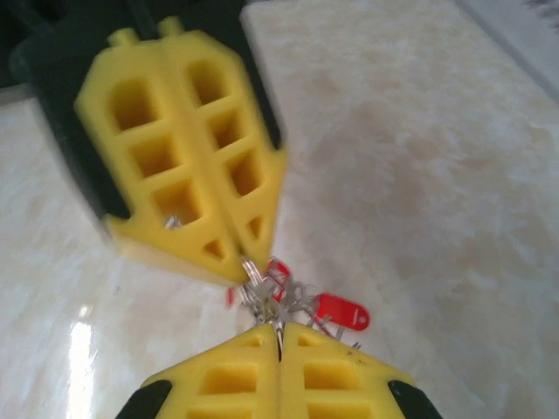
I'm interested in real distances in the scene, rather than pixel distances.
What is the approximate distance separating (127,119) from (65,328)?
0.259m

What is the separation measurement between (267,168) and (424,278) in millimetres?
254

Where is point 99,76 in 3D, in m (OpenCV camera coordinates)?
(-0.036, -0.028, 0.069)

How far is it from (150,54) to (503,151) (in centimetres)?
41.6

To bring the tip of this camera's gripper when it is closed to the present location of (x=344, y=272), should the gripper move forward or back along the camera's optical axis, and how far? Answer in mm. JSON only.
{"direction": "forward", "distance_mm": 207}

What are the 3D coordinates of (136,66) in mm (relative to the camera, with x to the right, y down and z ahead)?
(-30, -31, 72)

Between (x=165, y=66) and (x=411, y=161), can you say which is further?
(x=411, y=161)

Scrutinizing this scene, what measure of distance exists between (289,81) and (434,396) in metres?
0.372

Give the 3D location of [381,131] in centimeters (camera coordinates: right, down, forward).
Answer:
(11.7, -9.4, 39.4)

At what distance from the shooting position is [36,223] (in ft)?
1.055

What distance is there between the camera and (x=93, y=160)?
0.226ft

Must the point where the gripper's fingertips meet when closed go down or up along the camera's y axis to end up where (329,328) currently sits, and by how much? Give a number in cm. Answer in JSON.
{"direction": "down", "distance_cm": 5.7}

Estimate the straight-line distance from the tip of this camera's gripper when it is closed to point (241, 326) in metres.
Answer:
0.192

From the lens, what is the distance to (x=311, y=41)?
1.605 feet

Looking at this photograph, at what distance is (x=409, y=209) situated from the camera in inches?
13.28

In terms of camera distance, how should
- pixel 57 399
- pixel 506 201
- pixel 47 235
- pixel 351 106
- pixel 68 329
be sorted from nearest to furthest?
pixel 57 399
pixel 68 329
pixel 47 235
pixel 506 201
pixel 351 106

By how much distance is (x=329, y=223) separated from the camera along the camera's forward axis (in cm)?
32.7

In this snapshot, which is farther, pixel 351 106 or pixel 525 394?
pixel 351 106

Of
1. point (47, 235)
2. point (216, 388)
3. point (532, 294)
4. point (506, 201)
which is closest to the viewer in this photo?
point (216, 388)

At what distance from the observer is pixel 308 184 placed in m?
0.352

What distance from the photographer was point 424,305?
286 mm

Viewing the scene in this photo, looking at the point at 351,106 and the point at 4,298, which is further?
the point at 351,106

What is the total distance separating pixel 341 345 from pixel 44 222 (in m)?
0.341

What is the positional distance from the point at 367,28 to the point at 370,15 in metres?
0.040

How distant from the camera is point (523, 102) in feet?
1.398

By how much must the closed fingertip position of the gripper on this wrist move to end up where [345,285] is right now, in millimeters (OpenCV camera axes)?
(56, 27, 201)

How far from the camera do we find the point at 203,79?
0.281ft
